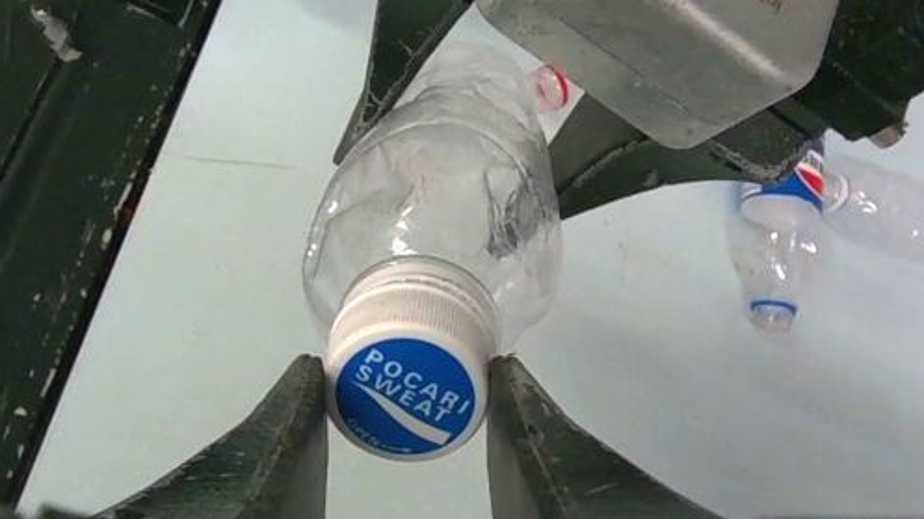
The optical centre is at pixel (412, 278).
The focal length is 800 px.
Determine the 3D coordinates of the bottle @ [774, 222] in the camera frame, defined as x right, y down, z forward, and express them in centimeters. [26.5, -4.1, 58.4]
